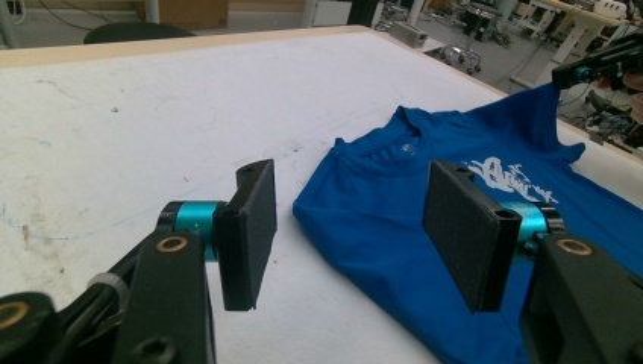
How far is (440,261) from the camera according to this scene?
0.220 m

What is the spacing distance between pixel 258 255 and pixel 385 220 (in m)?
0.161

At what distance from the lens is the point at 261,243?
0.291 feet

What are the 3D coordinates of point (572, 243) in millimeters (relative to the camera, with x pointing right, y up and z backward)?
(54, -13, -70)

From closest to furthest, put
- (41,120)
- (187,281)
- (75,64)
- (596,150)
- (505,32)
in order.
(187,281), (41,120), (75,64), (596,150), (505,32)

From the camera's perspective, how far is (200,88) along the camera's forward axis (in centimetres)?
32.5

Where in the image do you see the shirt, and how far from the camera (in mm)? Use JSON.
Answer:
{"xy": [395, 205], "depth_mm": 257}

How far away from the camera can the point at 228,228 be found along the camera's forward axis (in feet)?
0.247

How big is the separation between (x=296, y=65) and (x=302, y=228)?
0.276 meters

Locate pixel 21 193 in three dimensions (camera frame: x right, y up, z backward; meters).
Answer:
(-0.173, -0.007, -0.188)

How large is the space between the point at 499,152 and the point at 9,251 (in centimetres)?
42.1

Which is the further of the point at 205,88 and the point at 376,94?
the point at 376,94

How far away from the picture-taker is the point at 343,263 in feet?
0.652

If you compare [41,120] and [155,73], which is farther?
[155,73]

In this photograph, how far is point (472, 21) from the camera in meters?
3.331

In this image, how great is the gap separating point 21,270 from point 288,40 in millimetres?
437

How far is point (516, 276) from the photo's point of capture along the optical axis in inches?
8.94

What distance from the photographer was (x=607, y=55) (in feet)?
1.181
